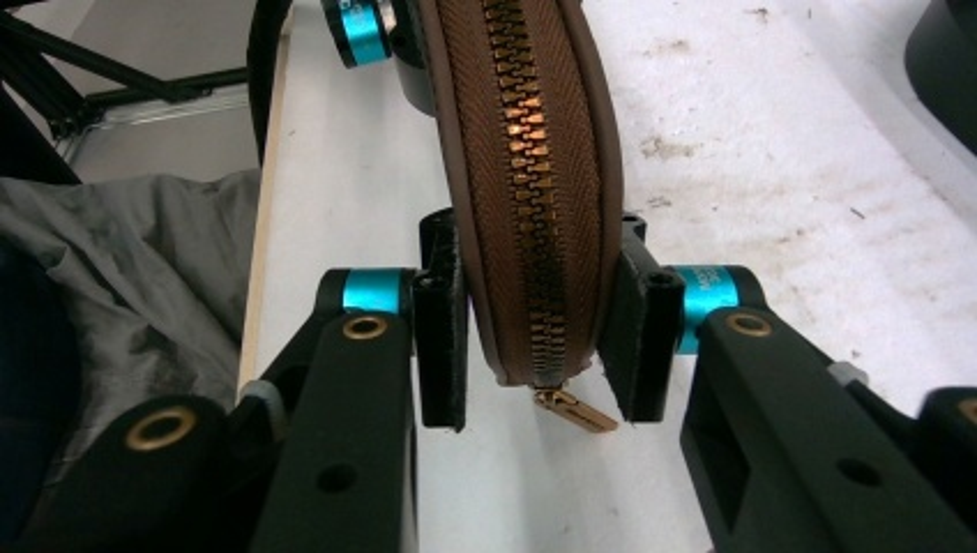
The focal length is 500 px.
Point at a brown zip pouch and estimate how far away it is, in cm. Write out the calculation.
Pixel: (526, 130)
Edge pixels: (453, 200), (621, 170)
Apparent size = √((621 - 453)² + (200 - 170)²) = 171 px
Actual size ≈ 3.0 cm
Distance from the camera = focal length × actual size / apparent size = 500 × 3.0 / 171 = 8.8 cm
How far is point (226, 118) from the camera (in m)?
1.35
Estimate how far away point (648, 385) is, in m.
0.09
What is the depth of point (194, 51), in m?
1.56
